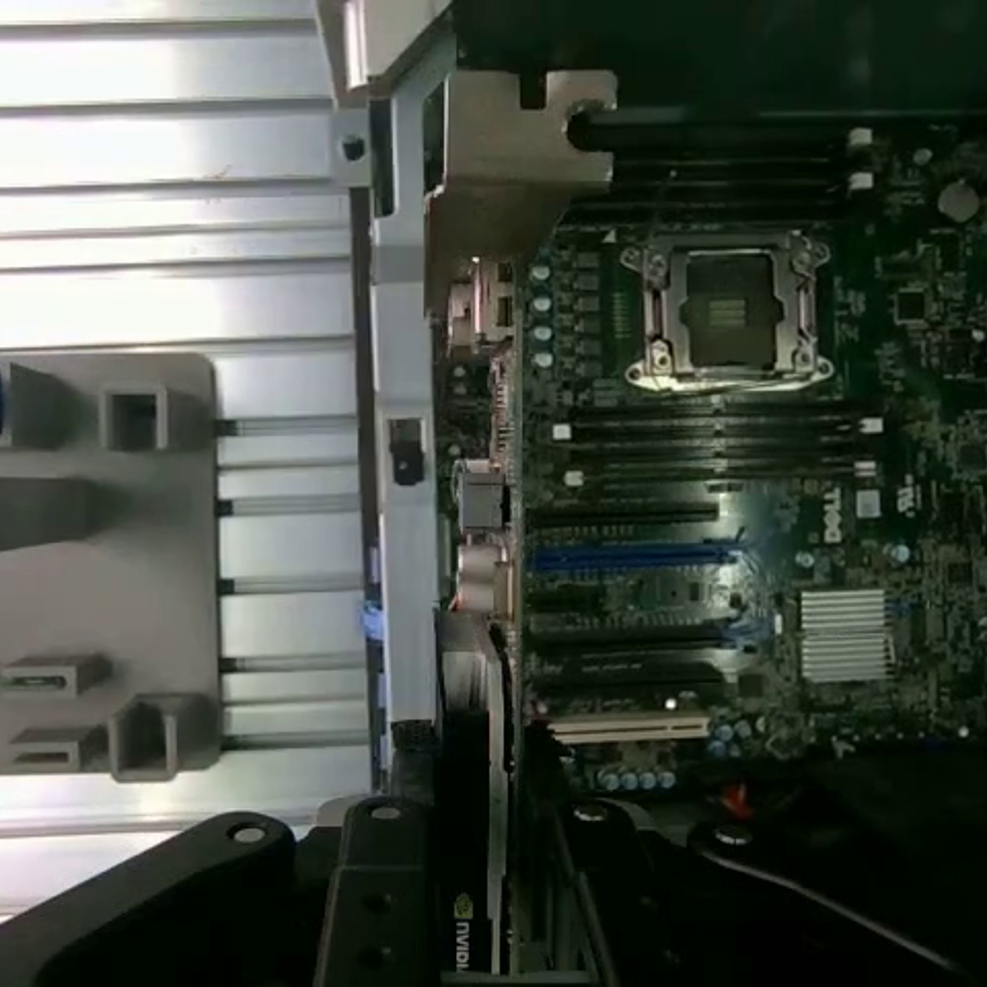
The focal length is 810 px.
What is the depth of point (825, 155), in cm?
38.5
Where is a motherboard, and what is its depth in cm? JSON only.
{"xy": [749, 436], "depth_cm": 39.2}
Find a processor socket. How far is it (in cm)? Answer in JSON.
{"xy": [730, 297], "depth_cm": 38.8}
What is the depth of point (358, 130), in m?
0.252
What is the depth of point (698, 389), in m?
0.390
